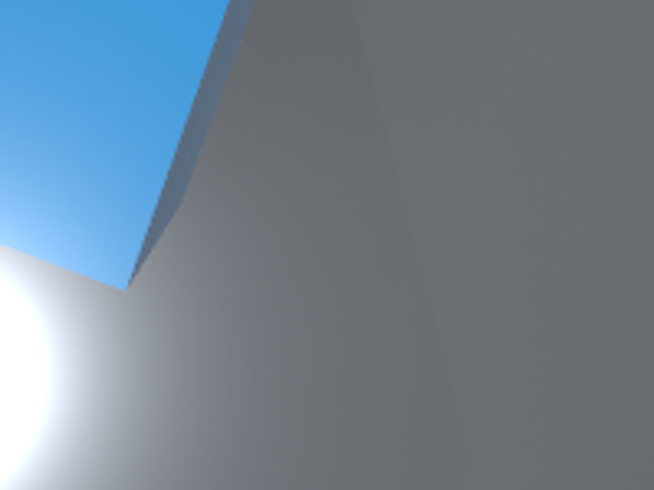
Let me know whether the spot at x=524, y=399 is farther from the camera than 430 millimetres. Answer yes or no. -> no
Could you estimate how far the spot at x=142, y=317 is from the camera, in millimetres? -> Its depth is about 203 millimetres.
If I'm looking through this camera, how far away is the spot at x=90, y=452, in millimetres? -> Estimated at 208 millimetres.
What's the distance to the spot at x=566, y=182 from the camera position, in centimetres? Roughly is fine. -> It's about 20 centimetres away.
